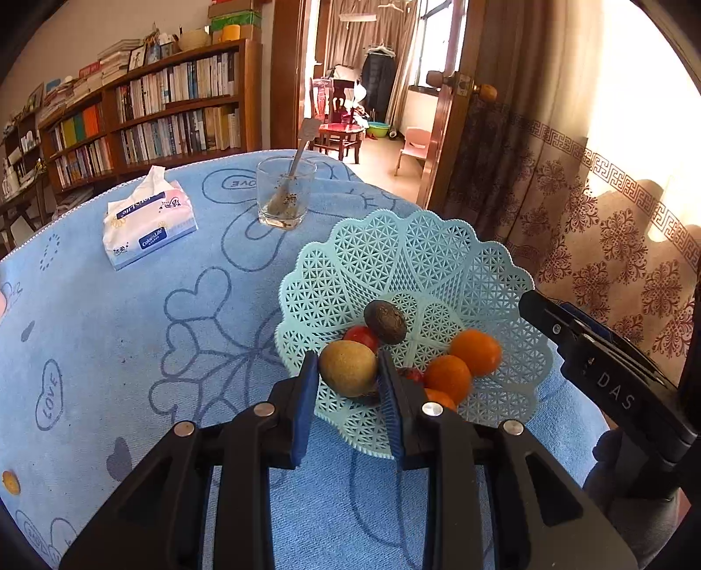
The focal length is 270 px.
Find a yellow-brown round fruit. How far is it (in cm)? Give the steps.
Position in the image: (346, 363)
Edge pixels: (347, 340), (347, 397)
Apparent span = 397 - 340 = 57 px
True span ≈ 2.5 cm
Distance from the camera = focal length · true span / apparent span = 270 · 2.5 / 57 = 11.8 cm
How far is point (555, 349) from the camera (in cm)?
19.9
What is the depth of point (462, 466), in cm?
5.1
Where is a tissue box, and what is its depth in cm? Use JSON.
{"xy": [157, 214], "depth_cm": 25.4}
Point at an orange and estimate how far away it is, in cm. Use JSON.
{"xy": [471, 345], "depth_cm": 18.7}
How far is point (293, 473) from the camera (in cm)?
14.6
